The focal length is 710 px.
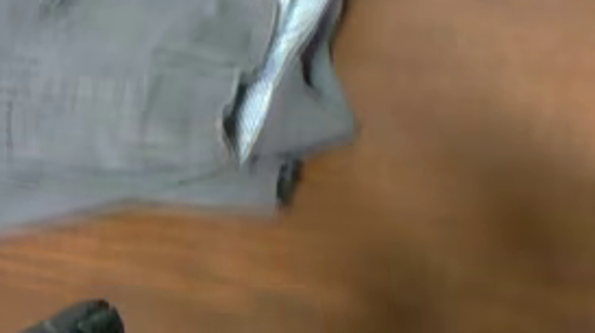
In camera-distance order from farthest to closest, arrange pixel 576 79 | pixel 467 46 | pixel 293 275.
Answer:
pixel 467 46
pixel 576 79
pixel 293 275

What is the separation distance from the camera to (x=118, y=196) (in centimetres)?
35.1

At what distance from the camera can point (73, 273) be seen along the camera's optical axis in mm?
360

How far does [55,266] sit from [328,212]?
12.5 centimetres

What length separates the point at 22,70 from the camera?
1.152 ft

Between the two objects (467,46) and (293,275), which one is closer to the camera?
(293,275)

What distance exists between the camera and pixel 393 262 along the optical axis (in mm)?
332

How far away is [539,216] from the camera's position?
0.330 meters

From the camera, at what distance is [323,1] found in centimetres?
37.7

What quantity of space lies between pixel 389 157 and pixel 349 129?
0.025 m

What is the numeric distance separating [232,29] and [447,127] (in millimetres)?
127

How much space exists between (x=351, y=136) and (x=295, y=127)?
0.035 metres

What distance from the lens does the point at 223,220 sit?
36.1cm

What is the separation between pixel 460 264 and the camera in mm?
325

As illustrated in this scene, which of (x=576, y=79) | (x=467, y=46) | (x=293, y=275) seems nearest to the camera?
(x=293, y=275)

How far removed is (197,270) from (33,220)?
77mm

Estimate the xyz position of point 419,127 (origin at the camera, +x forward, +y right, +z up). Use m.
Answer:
(0.371, 0.065, 0.020)

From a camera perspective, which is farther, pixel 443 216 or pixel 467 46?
pixel 467 46

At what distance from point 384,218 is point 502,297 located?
6.8 centimetres

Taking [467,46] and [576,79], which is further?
[467,46]

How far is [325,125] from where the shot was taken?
363 mm

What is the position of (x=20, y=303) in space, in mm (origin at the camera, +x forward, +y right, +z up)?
(357, -118, -59)

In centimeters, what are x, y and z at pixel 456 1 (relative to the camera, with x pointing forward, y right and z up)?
(41.7, 9.6, 10.1)
